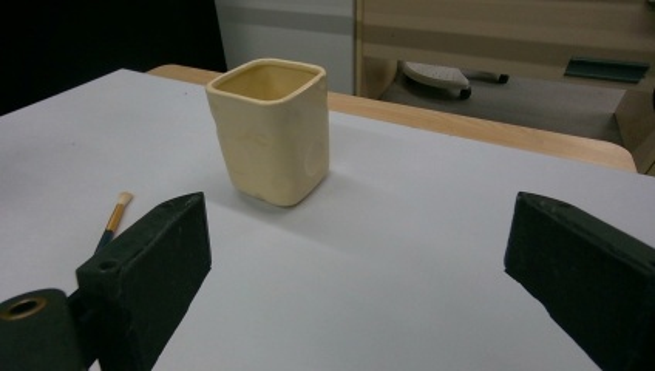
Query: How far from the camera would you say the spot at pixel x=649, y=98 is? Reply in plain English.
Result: Roughly 51.1 in from the viewpoint.
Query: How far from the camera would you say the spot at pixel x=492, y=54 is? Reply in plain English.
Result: Roughly 48.5 in from the viewpoint.
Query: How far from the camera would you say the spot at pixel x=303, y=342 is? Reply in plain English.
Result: Roughly 8.3 in from the viewpoint.
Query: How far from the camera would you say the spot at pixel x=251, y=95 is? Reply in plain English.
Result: Roughly 12.3 in from the viewpoint.
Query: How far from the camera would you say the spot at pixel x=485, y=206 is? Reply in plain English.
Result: Roughly 11.8 in from the viewpoint.
